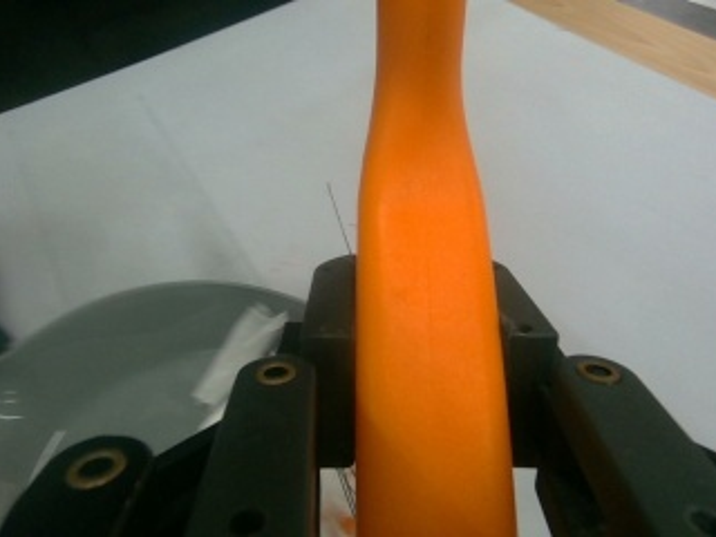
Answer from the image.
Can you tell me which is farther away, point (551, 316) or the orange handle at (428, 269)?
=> point (551, 316)
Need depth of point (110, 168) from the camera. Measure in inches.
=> approx. 12.7 inches
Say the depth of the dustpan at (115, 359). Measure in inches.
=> approx. 8.9 inches
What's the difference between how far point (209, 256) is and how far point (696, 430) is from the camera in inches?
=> approx. 3.2 inches
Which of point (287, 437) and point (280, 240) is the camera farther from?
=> point (280, 240)
